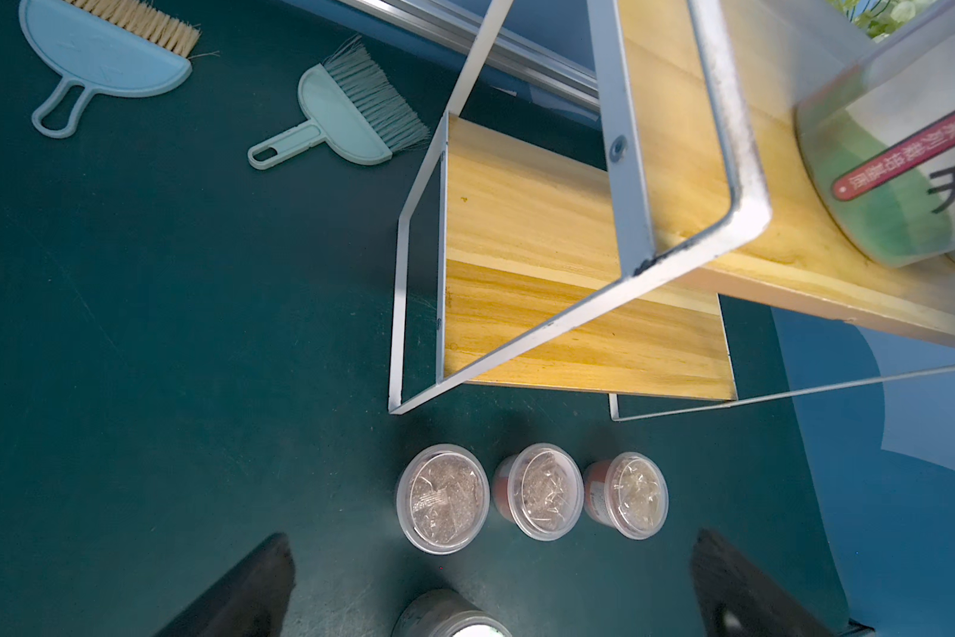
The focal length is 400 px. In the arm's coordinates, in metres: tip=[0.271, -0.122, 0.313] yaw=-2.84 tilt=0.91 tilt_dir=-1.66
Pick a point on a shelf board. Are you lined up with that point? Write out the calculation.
Shelf board: pixel (800, 270)
Going straight down, the gripper lands at: (338, 482)
Gap right in the image: about 0.104 m
Gap up in the image: about 0.073 m
Image right, in the arm's axes = (cos(yaw), sin(yaw)) = (cos(-2.84), sin(-2.84)) = (-0.955, -0.297)
Image up, in the arm's axes = (-sin(yaw), cos(yaw)) = (0.297, -0.955)
Move = gap right * image right + gap up * image up = 0.104 * (-0.955, -0.297) + 0.073 * (0.297, -0.955) = (-0.078, -0.101) m
New position = tip + move = (0.271, -0.122) + (-0.078, -0.101) = (0.193, -0.223) m
Length of the move = sqrt((-0.078)^2 + (-0.101)^2) = 0.128 m
Lined up (within 0.02 m)? 0.128 >= 0.02, so no
